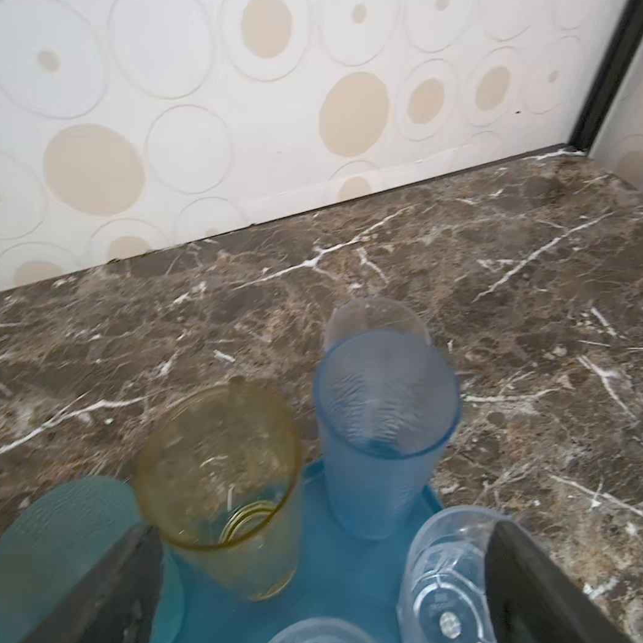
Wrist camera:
**Question:** What's the gripper-frame vertical offset between the gripper's line and the tray near (348, 575) in mm? A rough figure will do. Don't use digits.
**Answer:** Two hundred three millimetres down.

**Question:** Along the gripper's forward direction, how far do the fingertips have left to the tray near (348, 575) in mm? A rough figure will do. Don't use digits.
**Answer:** One hundred twenty-five millimetres.

**Question:** The tray near (348, 575): left or right of the hand?
**Answer:** Right.

